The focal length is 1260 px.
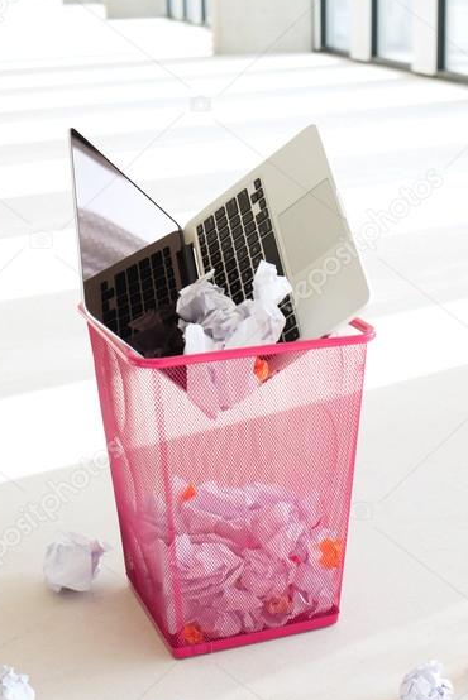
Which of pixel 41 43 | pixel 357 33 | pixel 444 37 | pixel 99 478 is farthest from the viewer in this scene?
pixel 41 43

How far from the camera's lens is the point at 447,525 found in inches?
81.6

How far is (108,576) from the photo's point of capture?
6.36ft

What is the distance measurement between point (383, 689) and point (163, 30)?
611 inches

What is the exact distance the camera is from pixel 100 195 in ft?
5.86

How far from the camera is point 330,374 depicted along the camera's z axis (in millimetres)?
1611

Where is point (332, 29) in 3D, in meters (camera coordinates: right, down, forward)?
(0.96, -3.13, 12.23)

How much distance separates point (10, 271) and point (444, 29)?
20.4 ft

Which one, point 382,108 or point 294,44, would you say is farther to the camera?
point 294,44

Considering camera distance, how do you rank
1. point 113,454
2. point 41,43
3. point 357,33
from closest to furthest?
point 113,454 → point 357,33 → point 41,43

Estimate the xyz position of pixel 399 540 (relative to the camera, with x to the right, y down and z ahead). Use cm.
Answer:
(26, 31, 203)

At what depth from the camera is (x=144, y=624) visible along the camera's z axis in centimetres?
180

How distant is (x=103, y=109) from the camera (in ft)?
25.7

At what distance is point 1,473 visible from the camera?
7.65 feet

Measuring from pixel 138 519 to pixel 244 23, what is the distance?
10.6m

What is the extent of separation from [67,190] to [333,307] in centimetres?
379

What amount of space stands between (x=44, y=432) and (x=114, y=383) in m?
0.83

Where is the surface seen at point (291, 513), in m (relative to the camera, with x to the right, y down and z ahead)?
(0.08, 0.22, 1.68)

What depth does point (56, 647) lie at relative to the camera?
1750 mm

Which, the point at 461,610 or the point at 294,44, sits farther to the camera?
the point at 294,44

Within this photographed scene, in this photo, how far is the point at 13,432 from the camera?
254 cm

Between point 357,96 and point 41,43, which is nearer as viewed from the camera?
point 357,96

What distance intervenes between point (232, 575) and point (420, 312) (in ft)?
5.72
